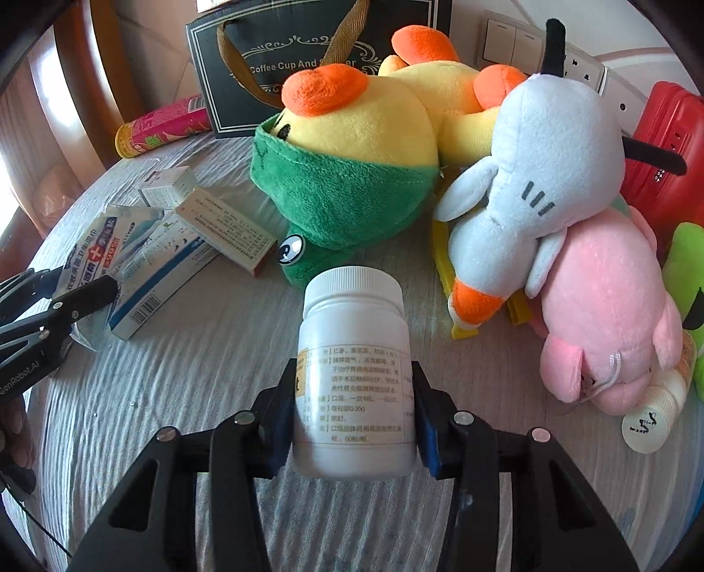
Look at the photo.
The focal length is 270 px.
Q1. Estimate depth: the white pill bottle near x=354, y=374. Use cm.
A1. 8.4

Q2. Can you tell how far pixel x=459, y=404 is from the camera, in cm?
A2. 12.5

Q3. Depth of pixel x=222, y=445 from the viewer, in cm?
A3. 6.1

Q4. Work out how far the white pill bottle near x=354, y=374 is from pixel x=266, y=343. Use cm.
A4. 7.7

